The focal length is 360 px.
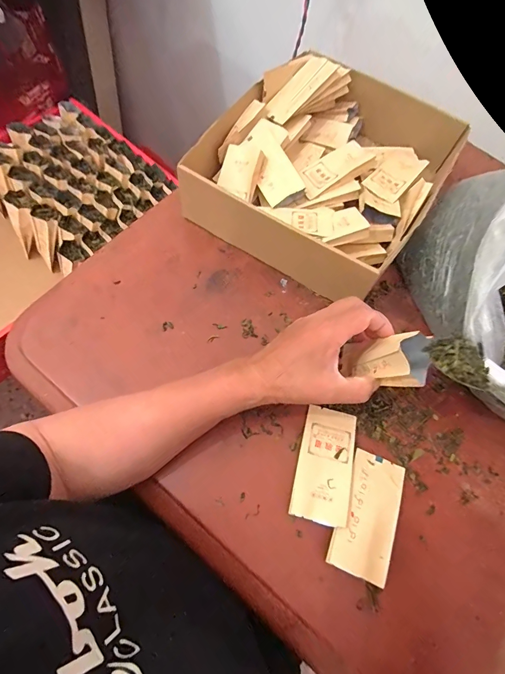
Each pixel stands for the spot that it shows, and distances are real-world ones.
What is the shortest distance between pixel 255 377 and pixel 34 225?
1.523ft

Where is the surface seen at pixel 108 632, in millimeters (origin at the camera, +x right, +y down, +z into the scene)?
(-87, 178, 216)

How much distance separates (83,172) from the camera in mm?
611

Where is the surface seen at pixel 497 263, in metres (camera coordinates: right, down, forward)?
(0.223, -0.067, 0.326)

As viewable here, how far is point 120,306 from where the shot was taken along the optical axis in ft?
1.406

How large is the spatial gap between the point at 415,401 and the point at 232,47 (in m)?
1.137

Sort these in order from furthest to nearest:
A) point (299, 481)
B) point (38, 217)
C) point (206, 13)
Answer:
point (206, 13), point (38, 217), point (299, 481)

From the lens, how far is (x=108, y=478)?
1.017 feet

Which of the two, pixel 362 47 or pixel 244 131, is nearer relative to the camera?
pixel 244 131

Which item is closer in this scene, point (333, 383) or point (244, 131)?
point (333, 383)

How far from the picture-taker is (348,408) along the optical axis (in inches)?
15.31

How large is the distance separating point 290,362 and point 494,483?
260 mm

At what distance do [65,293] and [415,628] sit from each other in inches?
19.61

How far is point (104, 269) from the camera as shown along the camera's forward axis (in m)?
0.448

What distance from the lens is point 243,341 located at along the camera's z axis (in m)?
0.418

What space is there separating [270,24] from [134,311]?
3.425 ft

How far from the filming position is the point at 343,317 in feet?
1.062

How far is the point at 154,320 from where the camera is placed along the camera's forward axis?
42.4 centimetres

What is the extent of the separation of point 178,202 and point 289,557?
44.2 cm

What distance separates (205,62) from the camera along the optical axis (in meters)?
1.078

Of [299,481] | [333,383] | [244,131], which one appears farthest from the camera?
[244,131]

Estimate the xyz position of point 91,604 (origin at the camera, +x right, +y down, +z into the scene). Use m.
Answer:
(-0.095, 0.158, 0.212)
